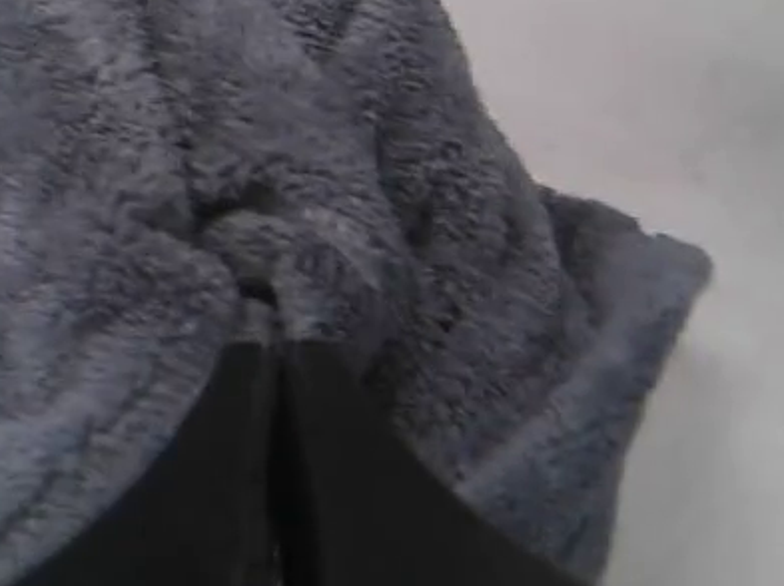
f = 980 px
Seen from the wrist camera, the towel @ (174, 158) is offset from the fingertips by 2cm left.
The axial distance from the jaws to the towel @ (174, 158) is 7cm.
